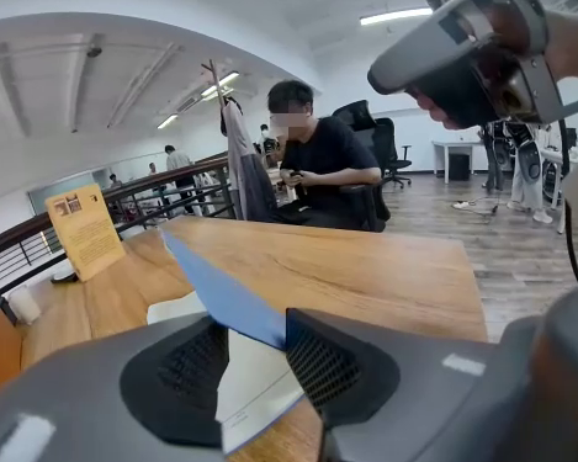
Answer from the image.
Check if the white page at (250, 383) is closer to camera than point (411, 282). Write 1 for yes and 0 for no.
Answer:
1
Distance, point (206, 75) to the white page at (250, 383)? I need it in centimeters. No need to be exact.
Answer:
547 cm
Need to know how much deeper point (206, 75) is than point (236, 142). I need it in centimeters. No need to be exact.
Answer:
230 cm
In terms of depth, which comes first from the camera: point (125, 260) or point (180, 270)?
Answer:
point (180, 270)
